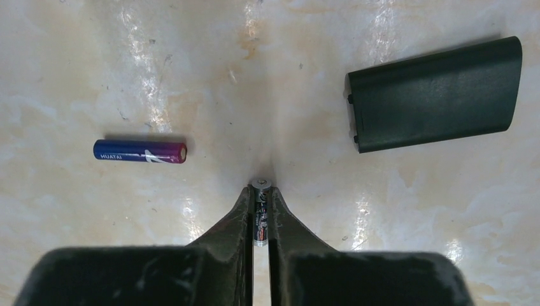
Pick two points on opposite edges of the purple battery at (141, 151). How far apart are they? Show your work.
Real size ≈ 4.4 cm
Edges: (93, 149), (186, 153)
Size in the image = sqrt((186 - 93)^2 + (153 - 149)^2) = 93 px
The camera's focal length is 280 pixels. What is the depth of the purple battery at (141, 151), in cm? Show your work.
Depth = focal length * real size / size in the image = 280 * 4.4 / 93 = 13.2 cm
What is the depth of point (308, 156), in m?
0.139
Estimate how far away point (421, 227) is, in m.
0.159
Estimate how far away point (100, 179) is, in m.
0.152
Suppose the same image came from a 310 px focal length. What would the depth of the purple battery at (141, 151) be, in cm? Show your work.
Depth = focal length * real size / size in the image = 310 * 4.4 / 93 = 14.7 cm
